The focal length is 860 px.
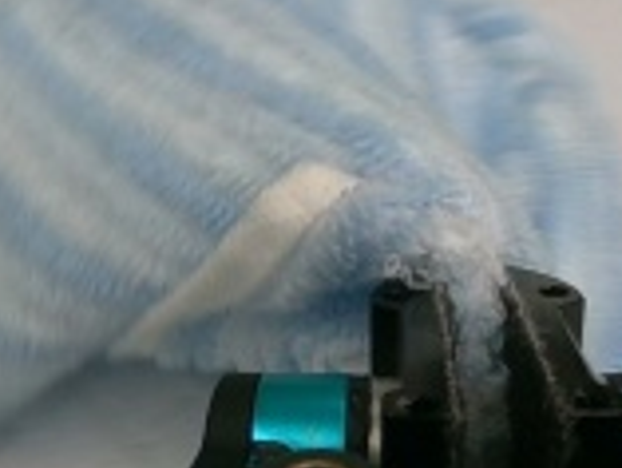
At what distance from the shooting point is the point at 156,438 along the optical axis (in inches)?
6.43

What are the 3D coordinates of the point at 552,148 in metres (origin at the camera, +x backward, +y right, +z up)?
(-0.197, 0.056, 0.019)

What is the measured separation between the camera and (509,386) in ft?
0.29

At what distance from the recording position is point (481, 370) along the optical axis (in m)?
0.09

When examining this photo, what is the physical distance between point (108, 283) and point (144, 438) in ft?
0.12

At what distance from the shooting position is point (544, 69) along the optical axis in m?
0.21

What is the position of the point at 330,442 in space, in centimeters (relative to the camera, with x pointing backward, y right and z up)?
(-7.8, 0.2, -1.9)

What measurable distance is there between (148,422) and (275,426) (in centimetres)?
9.2

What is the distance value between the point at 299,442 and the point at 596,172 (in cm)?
13.5

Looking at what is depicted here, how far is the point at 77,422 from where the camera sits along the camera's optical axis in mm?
169

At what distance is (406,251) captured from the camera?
0.10 metres

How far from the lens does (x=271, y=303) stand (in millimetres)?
120

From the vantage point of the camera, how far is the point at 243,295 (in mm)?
123
